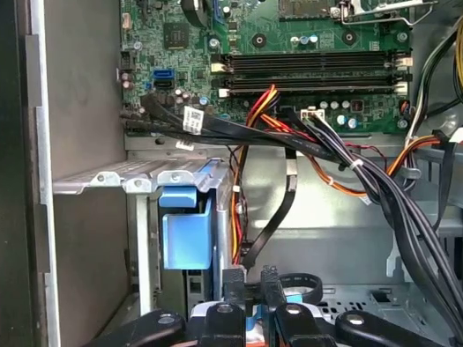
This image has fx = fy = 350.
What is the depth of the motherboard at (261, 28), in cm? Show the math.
Actual size ≈ 24.1 cm
Edges: (121, 28), (409, 28)
Apparent size = 409 - 121 = 288 px
Distance = focal length · actual size / apparent size = 350 · 24.1 / 288 = 29.3 cm
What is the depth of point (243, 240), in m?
0.295
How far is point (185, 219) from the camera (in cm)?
16.4
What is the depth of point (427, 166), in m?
0.265
